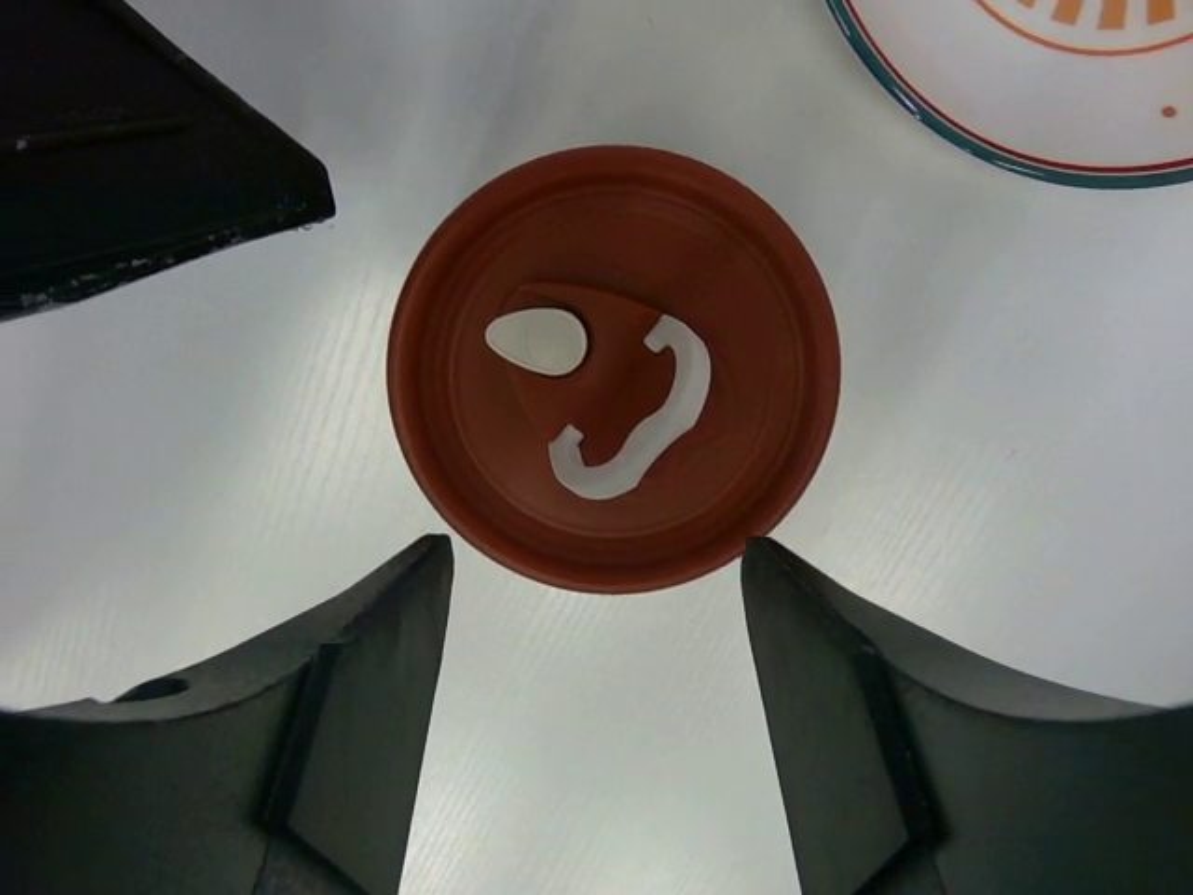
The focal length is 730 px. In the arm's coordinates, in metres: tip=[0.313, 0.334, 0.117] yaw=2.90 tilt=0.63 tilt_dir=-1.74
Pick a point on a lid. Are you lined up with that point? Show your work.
Lid: pixel (606, 439)
Going straight down, the gripper lands at: (605, 493)
Gap right in the image ≈ 0.001 m
Gap up in the image ≈ 0.014 m
Image right, in the arm's axes = (cos(yaw), sin(yaw)) = (cos(2.90), sin(2.90)) = (-0.971, 0.239)
Image up, in the arm's axes = (-sin(yaw), cos(yaw)) = (-0.239, -0.971)
Move = gap right × image right + gap up × image up = 0.001 × (-0.971, 0.239) + 0.014 × (-0.239, -0.971) = (-0.004, -0.013) m
Goal = tip + move = (0.313, 0.334) + (-0.004, -0.013) = (0.309, 0.321) m
Distance to move = √((-0.004)² + (-0.013)²) = 0.014 m
Lined up (within 0.02 m)? 0.014 < 0.02, so yes
